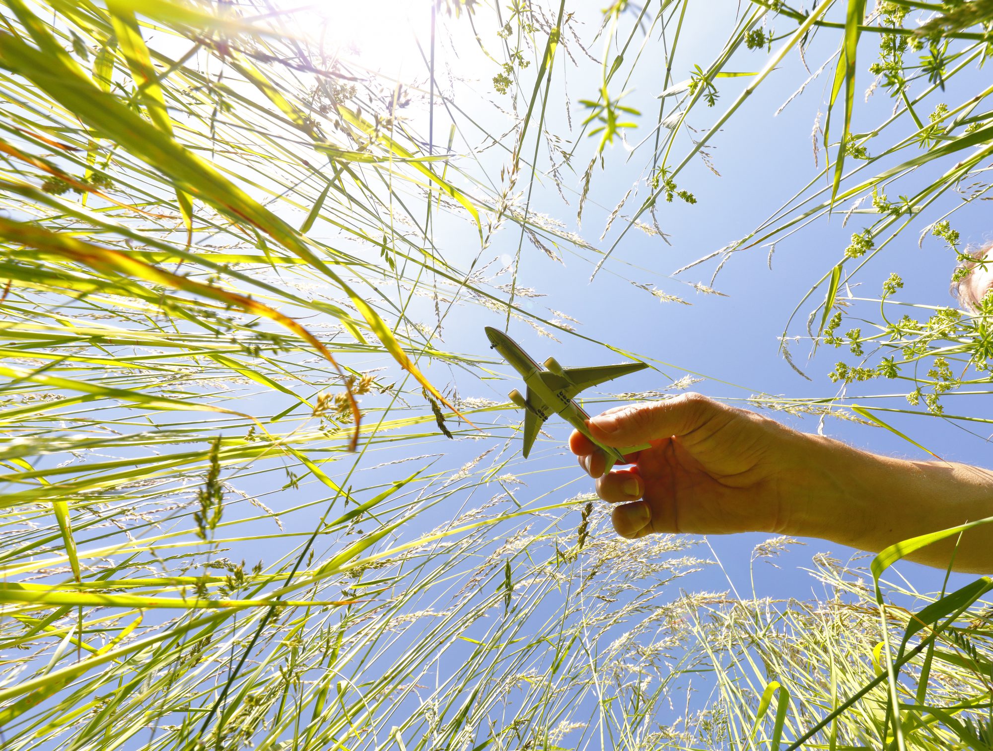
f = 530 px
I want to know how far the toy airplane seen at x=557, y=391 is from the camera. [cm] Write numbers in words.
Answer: twenty-nine centimetres
